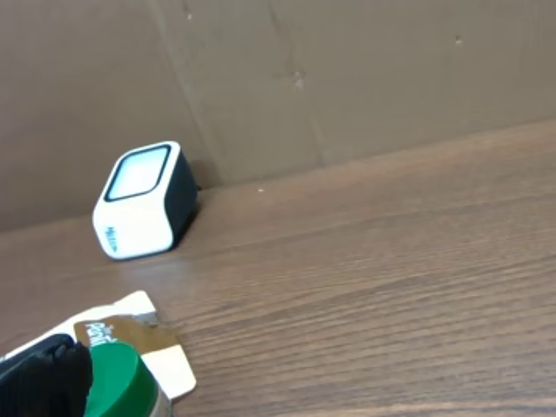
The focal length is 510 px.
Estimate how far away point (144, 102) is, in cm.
66.3
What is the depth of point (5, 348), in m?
0.48
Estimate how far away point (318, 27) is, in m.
0.58
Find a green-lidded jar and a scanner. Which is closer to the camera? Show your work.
Green-lidded jar: at (122, 398), depth ≈ 25.4 cm
Scanner: at (148, 199), depth ≈ 55.1 cm
Comparison: 25.4 < 55.1
Answer: green-lidded jar
